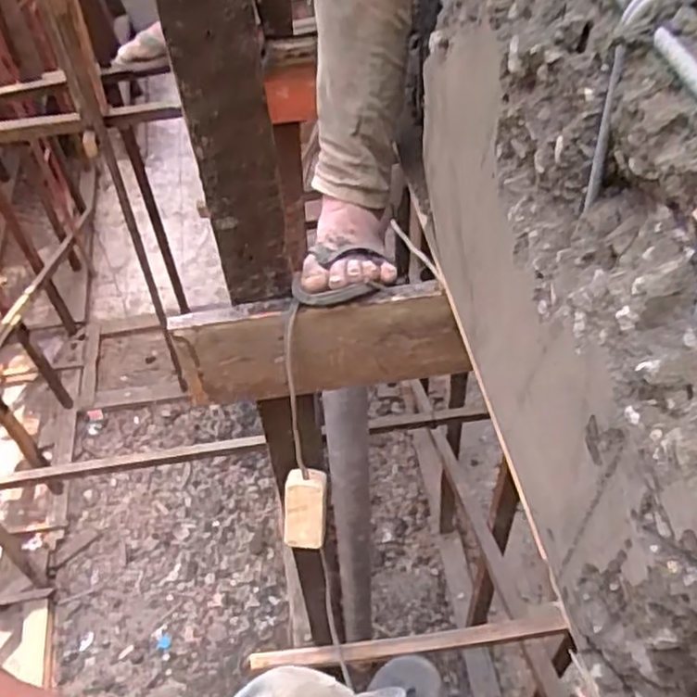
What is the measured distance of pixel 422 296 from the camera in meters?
0.760

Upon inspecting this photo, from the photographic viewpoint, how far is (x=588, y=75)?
424 millimetres

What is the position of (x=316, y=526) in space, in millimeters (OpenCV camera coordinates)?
(-45, 251, 1000)

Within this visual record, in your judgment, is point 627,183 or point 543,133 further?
point 543,133

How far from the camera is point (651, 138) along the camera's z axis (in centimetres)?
36.8

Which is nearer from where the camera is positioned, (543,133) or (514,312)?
(543,133)

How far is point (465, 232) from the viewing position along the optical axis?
25.07 inches

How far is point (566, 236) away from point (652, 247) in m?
0.099

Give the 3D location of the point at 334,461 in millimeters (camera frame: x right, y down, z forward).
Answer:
(-38, 296, 1870)

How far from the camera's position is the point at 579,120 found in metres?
0.439

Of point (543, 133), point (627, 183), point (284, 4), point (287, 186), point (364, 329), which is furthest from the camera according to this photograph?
point (287, 186)

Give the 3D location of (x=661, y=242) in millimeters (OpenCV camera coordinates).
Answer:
(169, -57, 384)

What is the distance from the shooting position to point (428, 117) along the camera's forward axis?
722 mm

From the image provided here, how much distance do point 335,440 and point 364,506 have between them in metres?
0.408

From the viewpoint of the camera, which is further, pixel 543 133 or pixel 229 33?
pixel 229 33

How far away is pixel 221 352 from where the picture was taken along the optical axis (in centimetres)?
78.6

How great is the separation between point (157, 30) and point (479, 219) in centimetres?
70.9

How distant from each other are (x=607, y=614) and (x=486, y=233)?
0.982ft

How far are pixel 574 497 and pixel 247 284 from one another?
1.322 feet

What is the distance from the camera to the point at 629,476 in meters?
0.391

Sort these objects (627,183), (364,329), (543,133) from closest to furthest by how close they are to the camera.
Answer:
1. (627,183)
2. (543,133)
3. (364,329)

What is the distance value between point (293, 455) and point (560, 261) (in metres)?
0.608

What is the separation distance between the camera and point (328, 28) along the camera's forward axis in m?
0.759
